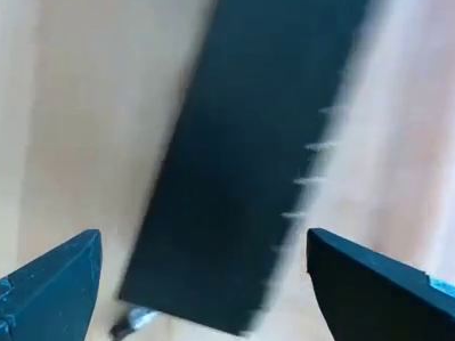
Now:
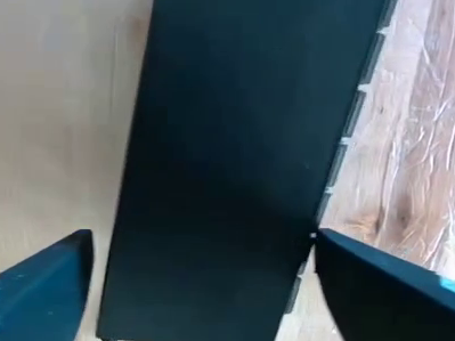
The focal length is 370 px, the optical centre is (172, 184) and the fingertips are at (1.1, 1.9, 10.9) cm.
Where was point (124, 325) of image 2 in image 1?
[145, 295]
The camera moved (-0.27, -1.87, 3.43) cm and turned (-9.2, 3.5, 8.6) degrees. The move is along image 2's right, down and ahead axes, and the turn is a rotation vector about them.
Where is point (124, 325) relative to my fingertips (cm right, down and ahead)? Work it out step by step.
Match in image 1: (145, 295)
Lens distortion: small
Without the rotation = (145, 295) rotated by (9.2, -3.5, -8.6) degrees = (136, 238)
Parallax in y = 238 - 325 = -87 px
Pixels from centre = 238 - 184 = 54 px
Depth = (focal length × move down - pixels from centre × move ahead) / parallax = (370 × (-1.87) - 54 × 3.43) / (-87) = (-691.9 - 185.22) / (-87) = -877.12 / (-87) = 10.1 cm
Right of the camera = (x - centre x) × depth / focal length = (124 - 172) × 10.1 / 370 = -1.3 cm
Down from the camera = (y - centre y) × depth / focal length = (325 - 184) × 10.1 / 370 = 3.8 cm
Offset = (right, down, depth) - fingertips = (-1.3, 3.8, 10.1) - (1.1, 1.9, 10.9) = (-2.4, 1.9, -0.8) cm
Would the fingertips close on that exact spot? maybe
